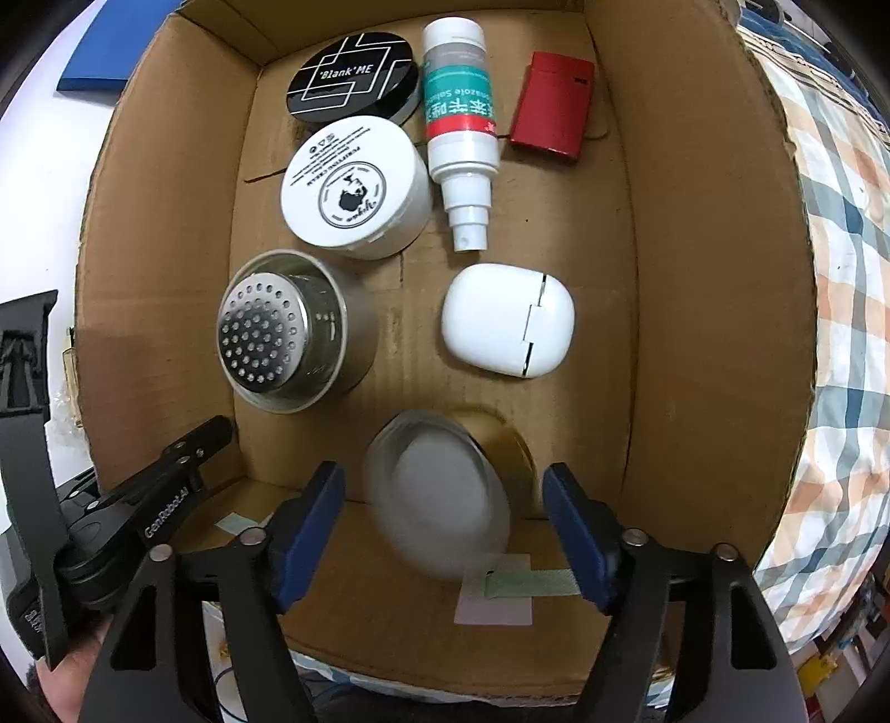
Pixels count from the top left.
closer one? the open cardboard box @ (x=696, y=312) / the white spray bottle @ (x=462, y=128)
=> The open cardboard box
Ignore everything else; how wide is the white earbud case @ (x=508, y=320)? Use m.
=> 0.057 m
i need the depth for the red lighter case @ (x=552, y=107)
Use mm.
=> 124 mm
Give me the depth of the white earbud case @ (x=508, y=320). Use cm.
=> 13.6 cm
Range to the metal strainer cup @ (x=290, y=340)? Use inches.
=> 4.7 in
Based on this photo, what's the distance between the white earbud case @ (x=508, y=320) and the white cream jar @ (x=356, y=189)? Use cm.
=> 8.7 cm
